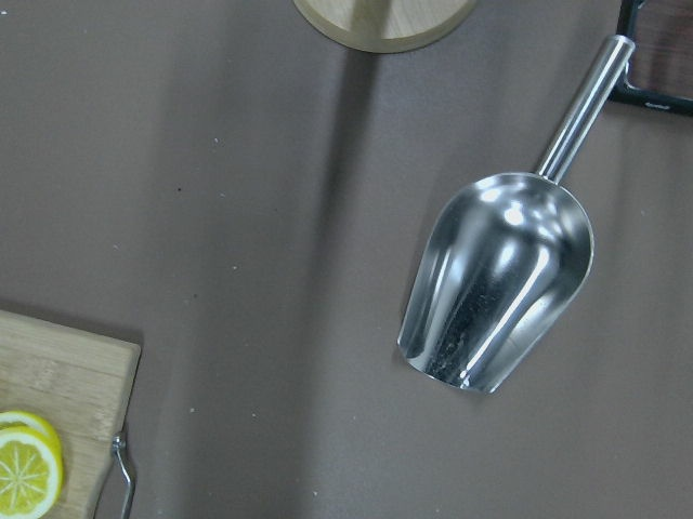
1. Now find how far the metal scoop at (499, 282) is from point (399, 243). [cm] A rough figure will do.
7 cm
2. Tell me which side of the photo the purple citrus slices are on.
They're yellow, on the left.
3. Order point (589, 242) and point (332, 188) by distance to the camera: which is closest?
point (589, 242)
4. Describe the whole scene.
A shiny metal scoop lies on a plain brownish-grey surface. Yellow citrus slices sit on a wooden board at the lower left, with a bent metal piece beside it. A round wooden piece and a black-framed object are partly visible along the top edge.
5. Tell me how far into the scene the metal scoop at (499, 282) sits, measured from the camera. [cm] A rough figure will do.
32 cm
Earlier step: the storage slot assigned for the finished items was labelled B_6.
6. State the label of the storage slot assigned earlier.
B_6
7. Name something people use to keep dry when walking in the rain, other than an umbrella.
A raincoat.
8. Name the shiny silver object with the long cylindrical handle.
It is a metal scoop.
